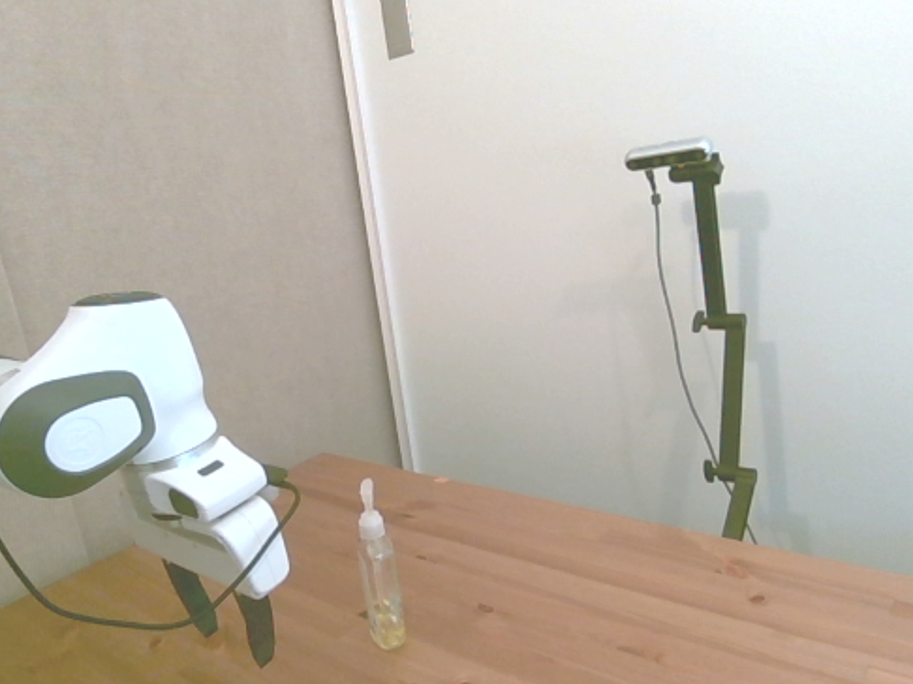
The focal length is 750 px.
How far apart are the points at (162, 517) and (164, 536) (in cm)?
5.3
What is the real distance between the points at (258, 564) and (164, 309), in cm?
21.8
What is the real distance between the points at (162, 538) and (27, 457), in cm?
20.1
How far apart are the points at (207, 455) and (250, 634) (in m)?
0.168
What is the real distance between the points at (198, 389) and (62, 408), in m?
0.119
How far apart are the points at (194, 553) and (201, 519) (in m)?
0.071
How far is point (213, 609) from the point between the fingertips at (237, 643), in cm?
4.6
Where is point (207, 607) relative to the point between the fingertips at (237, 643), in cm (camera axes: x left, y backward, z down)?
3.4, -1.9, -2.8
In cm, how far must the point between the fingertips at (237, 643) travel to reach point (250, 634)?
6.4
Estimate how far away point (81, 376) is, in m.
0.534
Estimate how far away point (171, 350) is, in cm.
59.1
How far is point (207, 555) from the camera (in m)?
0.636
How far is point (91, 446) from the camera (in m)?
0.530
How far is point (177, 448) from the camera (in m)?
0.602
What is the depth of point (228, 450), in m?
0.633
